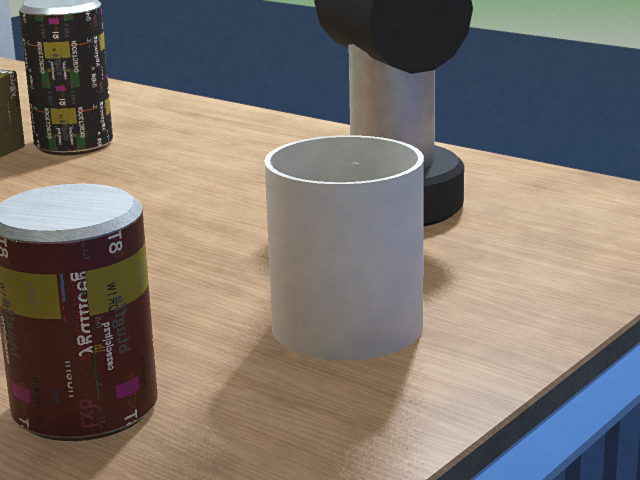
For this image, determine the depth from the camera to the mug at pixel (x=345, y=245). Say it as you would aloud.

sixty-eight centimetres

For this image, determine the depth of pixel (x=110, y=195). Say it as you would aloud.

sixty-three centimetres

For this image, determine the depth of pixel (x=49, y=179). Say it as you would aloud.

one hundred one centimetres

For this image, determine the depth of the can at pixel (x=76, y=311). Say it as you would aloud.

sixty centimetres

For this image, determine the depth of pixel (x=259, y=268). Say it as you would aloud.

eighty-three centimetres

